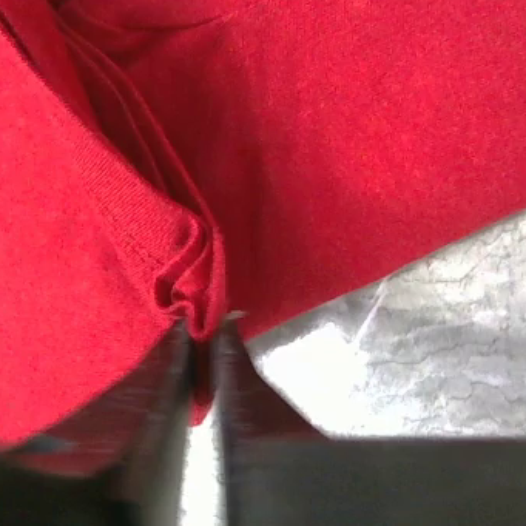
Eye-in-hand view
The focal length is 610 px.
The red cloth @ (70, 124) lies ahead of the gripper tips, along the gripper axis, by 5.5 cm.
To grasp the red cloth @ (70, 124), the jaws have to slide left.
